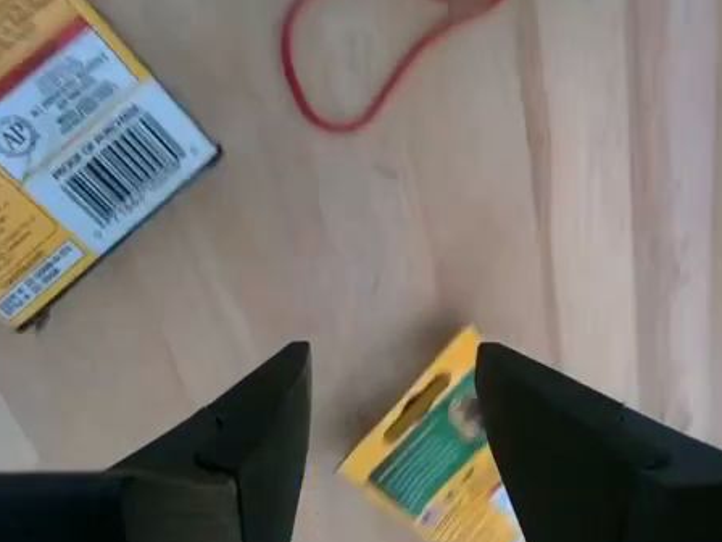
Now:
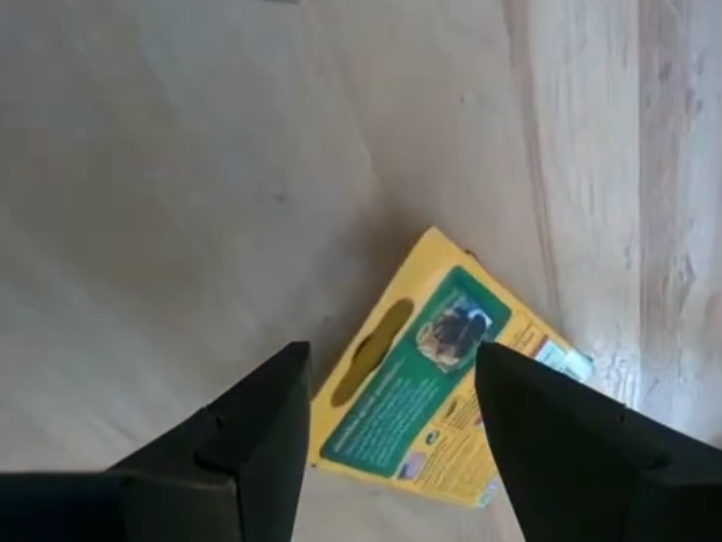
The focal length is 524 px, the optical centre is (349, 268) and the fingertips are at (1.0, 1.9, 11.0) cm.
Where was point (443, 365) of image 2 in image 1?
[466, 436]
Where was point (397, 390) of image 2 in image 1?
[430, 443]
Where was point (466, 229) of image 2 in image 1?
[495, 331]
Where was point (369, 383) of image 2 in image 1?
[412, 431]
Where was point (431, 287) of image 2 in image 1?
[464, 370]
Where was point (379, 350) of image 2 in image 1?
[420, 410]
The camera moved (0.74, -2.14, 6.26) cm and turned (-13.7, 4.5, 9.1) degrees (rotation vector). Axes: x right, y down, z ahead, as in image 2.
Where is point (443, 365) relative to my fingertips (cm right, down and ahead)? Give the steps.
In image 1: (466, 436)
Lens distortion: small
Without the rotation = (466, 436) rotated by (13.7, -4.5, -9.1) degrees = (433, 288)
Disparity in y = 288 - 365 = -77 px
Pixels from centre = 288 - 268 = 20 px
Depth = (focal length * move down - pixels from centre * move ahead) / disparity = (524 * (-2.14) - 20 * 6.26) / (-77) = (-1121.36 - 125.2) / (-77) = -1246.56 / (-77) = 16.2 cm
Right of the camera = (x - centre x) * depth / focal length = (443 - 349) * 16.2 / 524 = 2.9 cm
Down from the camera = (y - centre y) * depth / focal length = (365 - 268) * 16.2 / 524 = 3.0 cm
From the fingertips = (right, down, depth) - fingertips = (2.9, 3.0, 16.2) - (1.0, 1.9, 11.0) = (1.9, 1.1, 5.2) cm
Would the fingertips close on that exact spot? no
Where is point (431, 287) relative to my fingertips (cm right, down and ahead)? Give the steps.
In image 1: (464, 370)
Lens distortion: small
Without the rotation = (464, 370) rotated by (13.7, -4.5, -9.1) degrees = (425, 228)
Disparity in y = 228 - 287 = -59 px
Pixels from centre = 228 - 268 = -40 px
Depth = (focal length * move down - pixels from centre * move ahead) / disparity = (524 * (-2.14) - (-40) * 6.26) / (-59) = (-1121.36 - (-250.4)) / (-59) = -870.96 / (-59) = 14.8 cm
Right of the camera = (x - centre x) * depth / focal length = (431 - 349) * 14.8 / 524 = 2.3 cm
Down from the camera = (y - centre y) * depth / focal length = (287 - 268) * 14.8 / 524 = 0.5 cm
From the fingertips = (right, down, depth) - fingertips = (2.3, 0.5, 14.8) - (1.0, 1.9, 11.0) = (1.3, -1.4, 3.8) cm
Would the fingertips close on that exact spot? no
